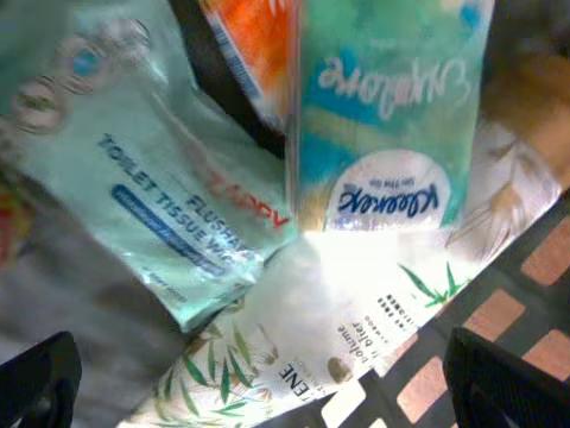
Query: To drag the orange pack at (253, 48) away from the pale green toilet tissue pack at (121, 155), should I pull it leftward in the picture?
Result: No
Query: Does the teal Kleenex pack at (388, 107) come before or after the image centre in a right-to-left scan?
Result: Before
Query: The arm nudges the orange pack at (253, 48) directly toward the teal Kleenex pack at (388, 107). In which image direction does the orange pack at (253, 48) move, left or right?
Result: Right
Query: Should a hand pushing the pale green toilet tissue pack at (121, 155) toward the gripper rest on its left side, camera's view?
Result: Yes
